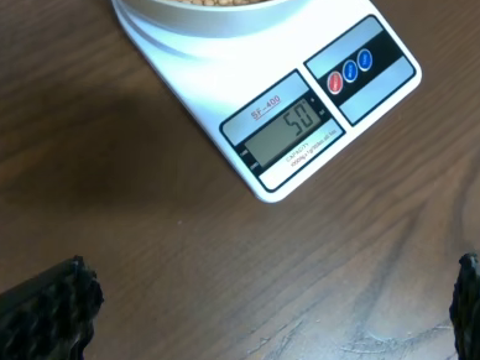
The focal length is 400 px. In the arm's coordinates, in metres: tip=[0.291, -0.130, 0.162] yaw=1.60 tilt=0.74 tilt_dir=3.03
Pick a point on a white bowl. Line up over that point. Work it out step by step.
White bowl: at (214, 19)
Where the gripper would land: (244, 269)
Offset right in the image ≈ -0.023 m
Offset up in the image ≈ 0.120 m
Image right, in the arm's axes = (cos(yaw), sin(yaw)) = (cos(1.60), sin(1.60)) = (-0.029, 1.000)
Image up, in the arm's axes = (-sin(yaw), cos(yaw)) = (-1.000, -0.029)
Move = offset right × image right + offset up × image up = -0.023 × (-0.029, 1.000) + 0.120 × (-1.000, -0.029) = (-0.119, -0.026) m
Goal = tip + move = (0.291, -0.130) + (-0.119, -0.026) = (0.172, -0.156) m
Length of the move = √((-0.119)² + (-0.026)²) = 0.122 m
Lined up already (within 0.02 m)? 0.122 ≥ 0.02, so no
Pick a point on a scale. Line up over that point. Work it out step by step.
Scale: at (285, 89)
Where the gripper would land: (244, 269)
Offset right in the image ≈ 0.022 m
Offset up in the image ≈ 0.116 m
Image right, in the arm's axes = (cos(yaw), sin(yaw)) = (cos(1.60), sin(1.60)) = (-0.029, 1.000)
Image up, in the arm's axes = (-sin(yaw), cos(yaw)) = (-1.000, -0.029)
Move = offset right × image right + offset up × image up = 0.022 × (-0.029, 1.000) + 0.116 × (-1.000, -0.029) = (-0.117, 0.019) m
Goal = tip + move = (0.291, -0.130) + (-0.117, 0.019) = (0.174, -0.111) m
Length of the move = √((-0.117)² + 0.019²) = 0.119 m
Lined up already (within 0.02 m)? 0.119 ≥ 0.02, so no
